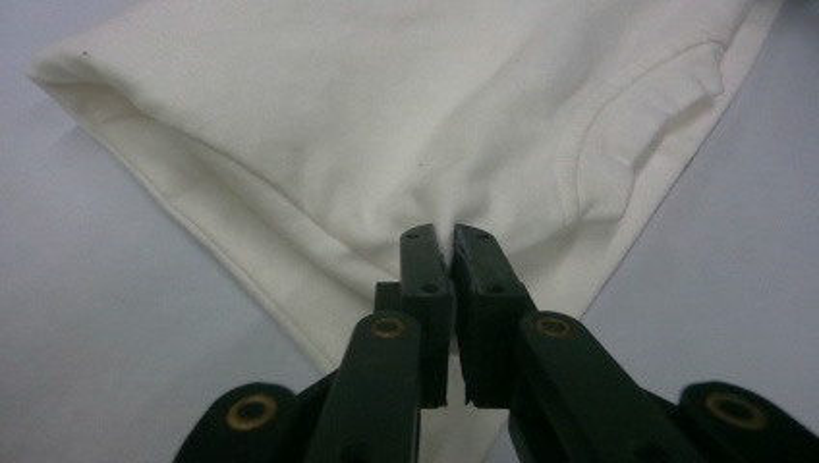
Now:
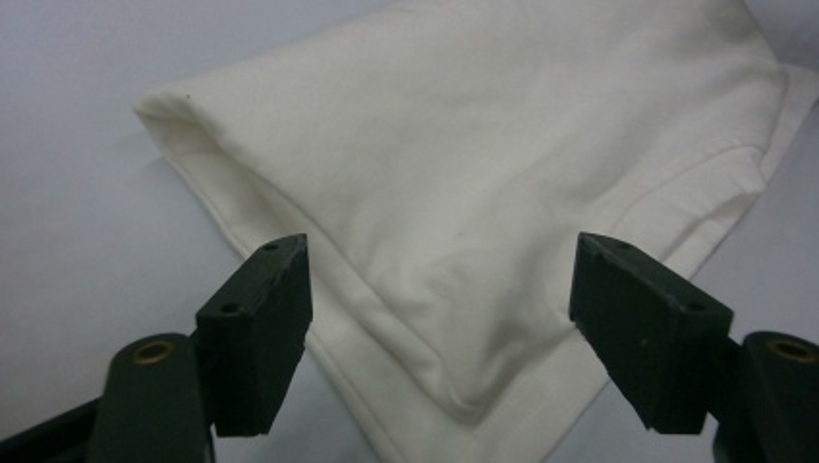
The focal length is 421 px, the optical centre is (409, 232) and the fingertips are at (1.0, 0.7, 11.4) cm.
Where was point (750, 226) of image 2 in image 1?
[733, 120]
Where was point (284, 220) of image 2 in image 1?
[228, 181]
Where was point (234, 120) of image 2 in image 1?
[146, 74]
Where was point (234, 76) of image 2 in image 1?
[137, 25]
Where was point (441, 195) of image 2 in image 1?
[397, 131]
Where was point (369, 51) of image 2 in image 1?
out of view
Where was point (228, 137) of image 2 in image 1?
[144, 95]
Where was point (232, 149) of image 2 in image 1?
[151, 108]
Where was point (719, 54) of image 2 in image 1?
out of view
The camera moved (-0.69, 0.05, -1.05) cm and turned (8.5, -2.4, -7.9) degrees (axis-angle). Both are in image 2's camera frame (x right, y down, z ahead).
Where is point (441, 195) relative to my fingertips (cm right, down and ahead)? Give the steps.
Match in image 1: (397, 131)
Lens distortion: small
Corrected for the turn = (397, 131) rotated by (-8.5, 2.4, 7.9) degrees = (424, 196)
Parallax in x = 424 - 441 = -17 px
Pixels from centre = 424 - 409 = 15 px
Depth = (focal length * move right - pixels from centre * move ahead) / parallax = (421 * (-0.69) - 15 * (-1.05)) / (-17) = (-290.49 - (-15.75)) / (-17) = -274.74 / (-17) = 16.2 cm
Right of the camera = (x - centre x) * depth / focal length = (441 - 409) * 16.2 / 421 = 1.2 cm
Down from the camera = (y - centre y) * depth / focal length = (195 - 232) * 16.2 / 421 = -1.4 cm
From the fingertips = (right, down, depth) - fingertips = (1.2, -1.4, 16.2) - (1.0, 0.7, 11.4) = (0.2, -2.1, 4.8) cm
Would the fingertips close on that exact spot? no
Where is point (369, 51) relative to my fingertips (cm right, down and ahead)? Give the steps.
Match in image 1: out of view, so can't triangulate
Depth by eye: about 16.3 cm
Right of the camera = (x - centre x) * depth / focal length = (369 - 409) * 16.3 / 421 = -1.5 cm
Down from the camera = (y - centre y) * depth / focal length = (51 - 232) * 16.3 / 421 = -7.0 cm
From the fingertips = (right, down, depth) - fingertips = (-1.5, -7.0, 16.3) - (1.0, 0.7, 11.4) = (-2.5, -7.7, 4.9) cm
Would the fingertips close on that exact spot? no
